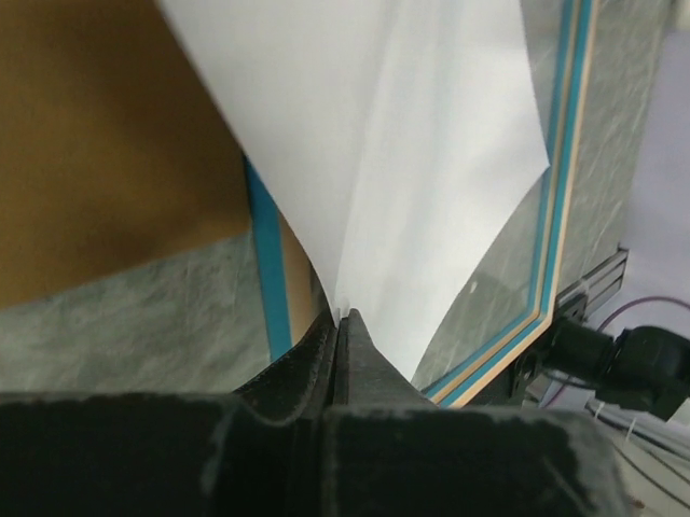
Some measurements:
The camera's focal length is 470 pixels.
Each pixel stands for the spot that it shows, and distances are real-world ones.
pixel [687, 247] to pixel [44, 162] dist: 31 inches.
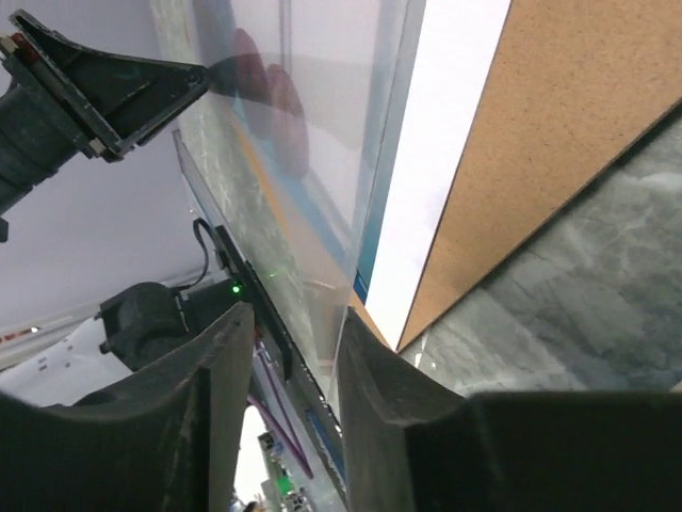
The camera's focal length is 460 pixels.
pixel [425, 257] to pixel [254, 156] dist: 7 inches.
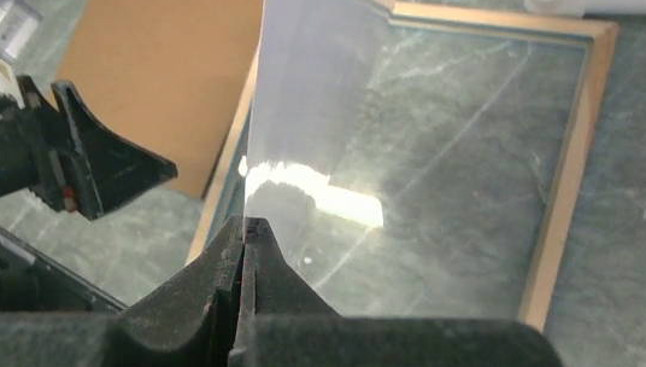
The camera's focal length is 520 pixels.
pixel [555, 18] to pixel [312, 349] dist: 21 inches.
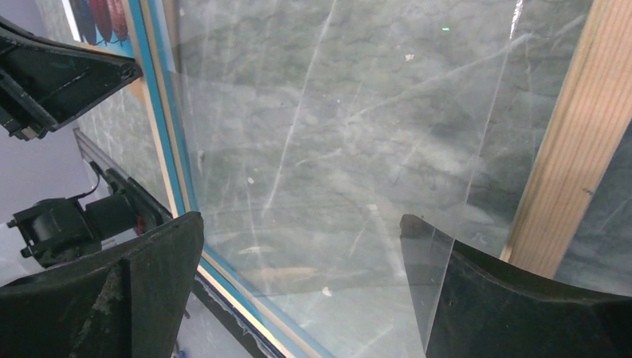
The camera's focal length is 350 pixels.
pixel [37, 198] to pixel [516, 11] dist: 35 inches.
